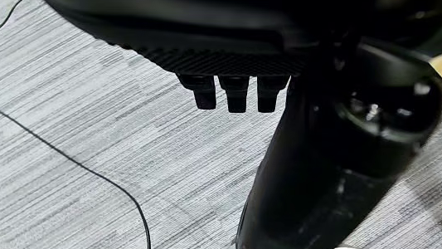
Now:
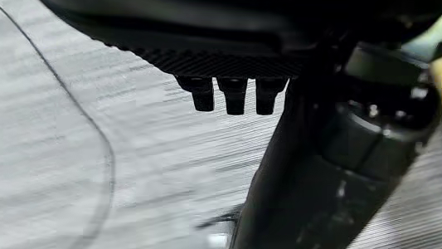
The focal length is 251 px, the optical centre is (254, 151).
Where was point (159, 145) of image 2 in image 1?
[173, 178]
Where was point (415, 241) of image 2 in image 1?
[437, 187]
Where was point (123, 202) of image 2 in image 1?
[158, 242]
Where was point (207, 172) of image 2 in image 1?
[226, 188]
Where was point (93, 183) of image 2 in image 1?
[124, 233]
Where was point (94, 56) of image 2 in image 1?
[85, 117]
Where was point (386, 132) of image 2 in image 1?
on the gripper
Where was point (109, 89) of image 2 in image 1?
[109, 142]
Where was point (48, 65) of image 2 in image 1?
[46, 140]
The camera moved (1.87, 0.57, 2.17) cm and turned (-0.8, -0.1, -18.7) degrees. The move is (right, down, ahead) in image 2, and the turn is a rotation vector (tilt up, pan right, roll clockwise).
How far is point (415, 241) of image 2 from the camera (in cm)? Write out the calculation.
Same point in image 1: (437, 187)
Lens distortion: small
Corrected for the turn = (437, 187) rotated by (0.8, 0.1, 18.7) degrees = (416, 240)
Disparity in x = 416 - 415 = 1 px, too small to triangulate
Depth by eye ≈ 56.7 cm
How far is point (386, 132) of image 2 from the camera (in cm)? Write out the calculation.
Same point in image 1: it moves with the camera, so can't triangulate
Depth by eye ≈ 4.5 cm
